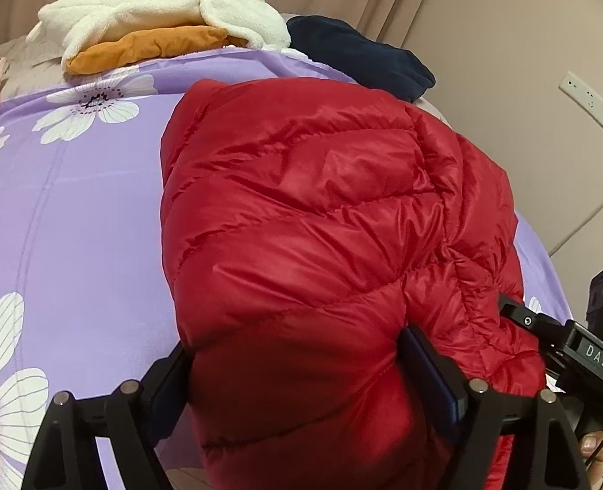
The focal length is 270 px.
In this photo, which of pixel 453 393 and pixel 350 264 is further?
pixel 350 264

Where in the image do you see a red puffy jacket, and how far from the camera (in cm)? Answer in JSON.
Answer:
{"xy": [328, 215], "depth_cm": 9.8}

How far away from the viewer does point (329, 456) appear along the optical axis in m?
0.07

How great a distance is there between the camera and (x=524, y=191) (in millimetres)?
683

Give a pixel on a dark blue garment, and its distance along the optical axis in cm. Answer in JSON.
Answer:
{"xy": [359, 57], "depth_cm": 42.8}

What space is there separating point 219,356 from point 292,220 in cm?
5.3

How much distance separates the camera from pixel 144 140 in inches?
11.05

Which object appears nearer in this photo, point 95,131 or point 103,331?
point 103,331

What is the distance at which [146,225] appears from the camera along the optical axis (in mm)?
210

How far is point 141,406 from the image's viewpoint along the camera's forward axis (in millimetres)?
61

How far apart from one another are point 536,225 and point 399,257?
0.92 m

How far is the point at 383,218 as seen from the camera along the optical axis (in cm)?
10.1

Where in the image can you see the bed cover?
[62, 215]

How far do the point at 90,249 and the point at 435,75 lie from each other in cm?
135.3

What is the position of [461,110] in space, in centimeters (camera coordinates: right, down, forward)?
(64.7, -56.2, 88.0)

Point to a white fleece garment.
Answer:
(159, 8)

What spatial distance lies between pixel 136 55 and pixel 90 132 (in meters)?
0.16

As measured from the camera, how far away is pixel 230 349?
0.08m

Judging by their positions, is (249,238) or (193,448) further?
(193,448)

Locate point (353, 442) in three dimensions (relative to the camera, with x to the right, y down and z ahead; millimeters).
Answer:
(17, 64, 70)

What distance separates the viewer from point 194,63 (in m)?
0.35
